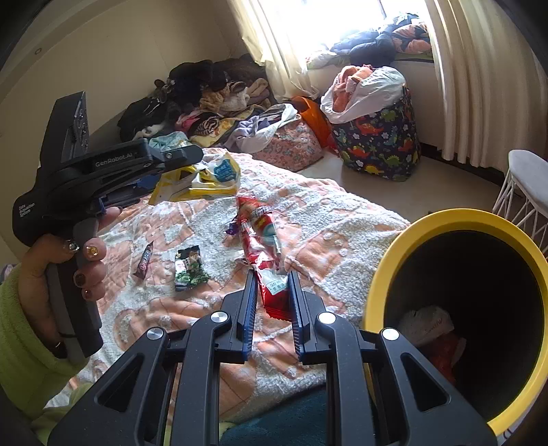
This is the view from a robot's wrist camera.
Q: What's the distance from my viewpoint to the crinkled red plastic snack wrapper at [263, 247] in cm? No need to be exact.
A: 13 cm.
Q: Which lies at a shorter distance from the camera: the bed at [343, 226] or the spot at pixel [204, 101]?
A: The bed at [343, 226].
Q: How far does the spot at pixel [423, 325] lie from the point of view of this shot in cm? No need to be exact.
A: 26 cm.
